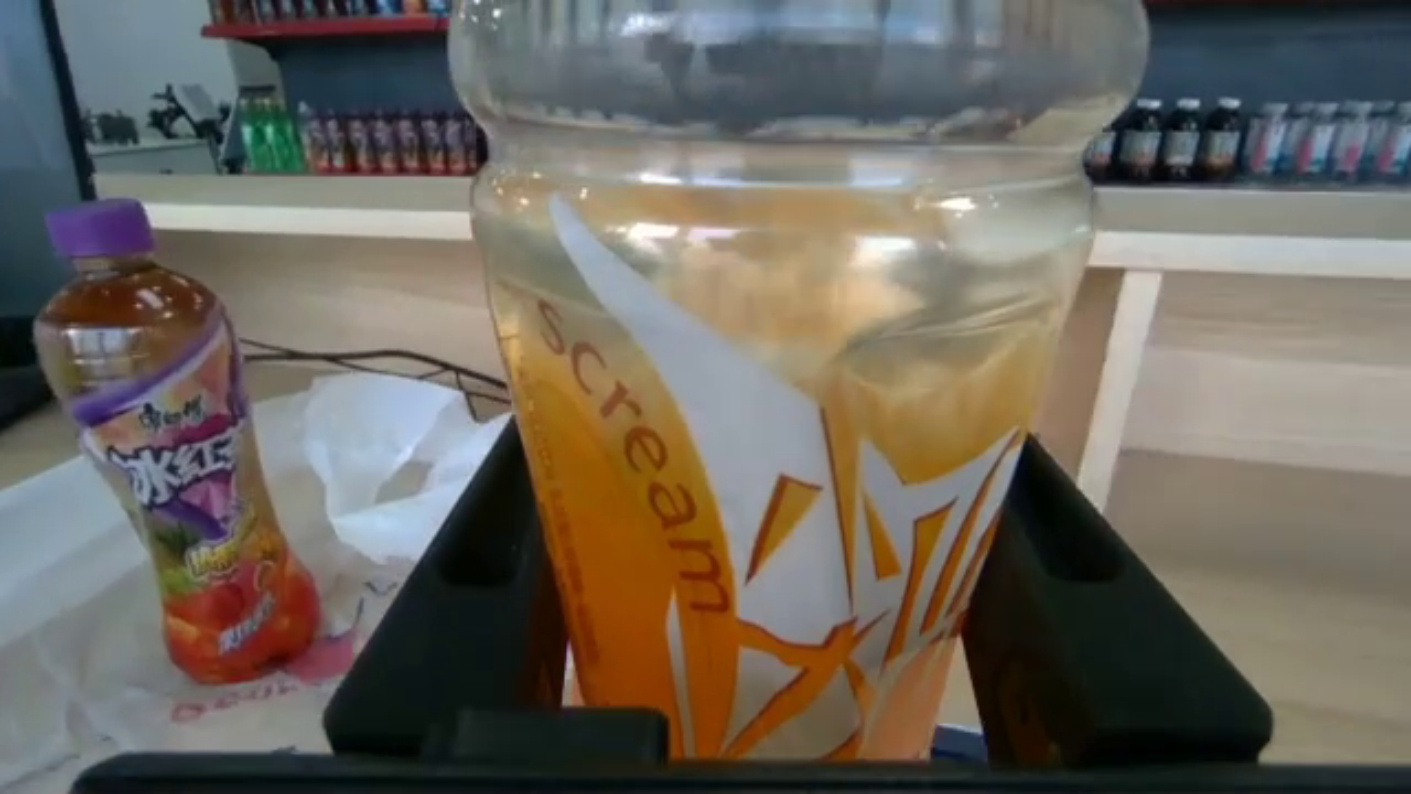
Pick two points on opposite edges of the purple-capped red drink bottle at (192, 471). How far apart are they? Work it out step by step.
Real size ≈ 21.5 cm
Endpoints: (76, 207), (278, 665)
Size in the image = √((278 - 76)² + (665 - 207)²) = 501 px
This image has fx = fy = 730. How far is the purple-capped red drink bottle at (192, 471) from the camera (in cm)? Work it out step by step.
Distance from the camera = focal length × real size / size in the image = 730 × 21.5 / 501 = 31.3 cm
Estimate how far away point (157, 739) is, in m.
0.31
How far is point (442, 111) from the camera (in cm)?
207.0
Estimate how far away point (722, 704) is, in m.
0.08
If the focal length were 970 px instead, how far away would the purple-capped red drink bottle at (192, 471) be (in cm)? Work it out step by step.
Distance from the camera = focal length × real size / size in the image = 970 × 21.5 / 501 = 41.6 cm
